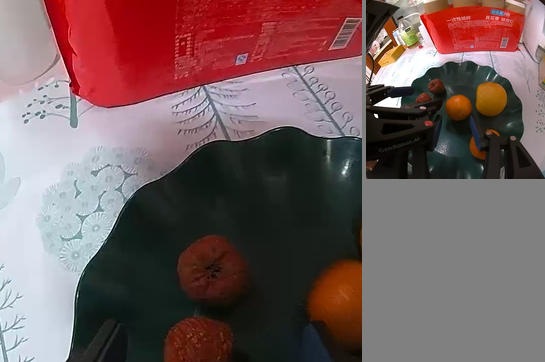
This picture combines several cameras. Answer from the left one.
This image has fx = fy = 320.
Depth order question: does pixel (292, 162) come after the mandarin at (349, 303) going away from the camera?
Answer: Yes.
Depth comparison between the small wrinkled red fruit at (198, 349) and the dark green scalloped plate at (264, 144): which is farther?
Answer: The dark green scalloped plate.
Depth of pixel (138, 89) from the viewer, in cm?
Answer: 21 cm.
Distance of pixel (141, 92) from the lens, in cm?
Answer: 22 cm.
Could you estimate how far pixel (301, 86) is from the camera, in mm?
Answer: 235 mm.
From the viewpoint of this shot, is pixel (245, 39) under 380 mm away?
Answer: Yes.
